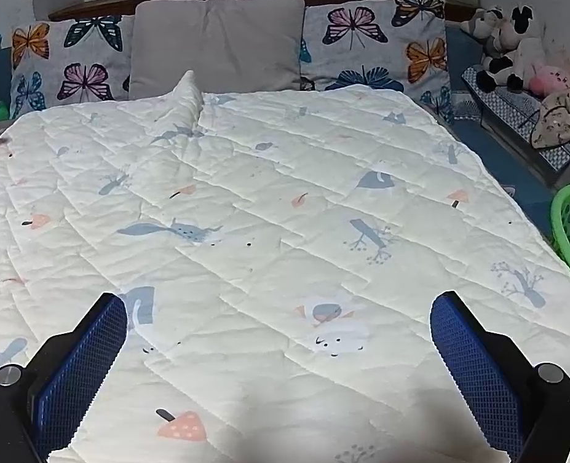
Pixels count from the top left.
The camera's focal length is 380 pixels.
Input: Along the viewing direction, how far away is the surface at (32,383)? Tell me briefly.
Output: 6.5 centimeters from the camera.
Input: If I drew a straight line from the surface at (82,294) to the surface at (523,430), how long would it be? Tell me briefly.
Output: About 31.6 centimeters, straight-line.
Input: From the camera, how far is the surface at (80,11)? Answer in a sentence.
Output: That's 130.5 centimeters.
